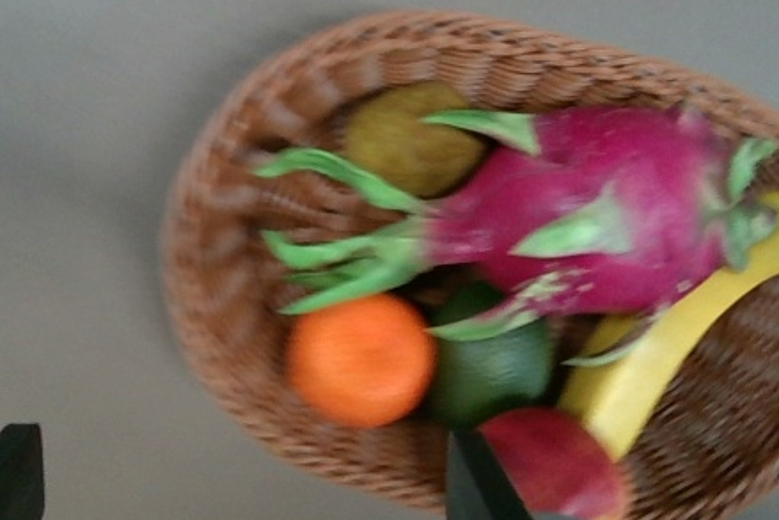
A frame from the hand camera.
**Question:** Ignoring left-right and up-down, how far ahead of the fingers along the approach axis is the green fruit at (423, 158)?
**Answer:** About 17.0 cm

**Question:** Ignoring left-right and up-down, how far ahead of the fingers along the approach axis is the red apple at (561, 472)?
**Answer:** About 12.5 cm

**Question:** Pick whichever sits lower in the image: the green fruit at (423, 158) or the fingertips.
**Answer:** The fingertips

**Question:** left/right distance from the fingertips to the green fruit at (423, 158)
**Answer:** Right 7.4 cm

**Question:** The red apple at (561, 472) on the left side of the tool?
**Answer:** No

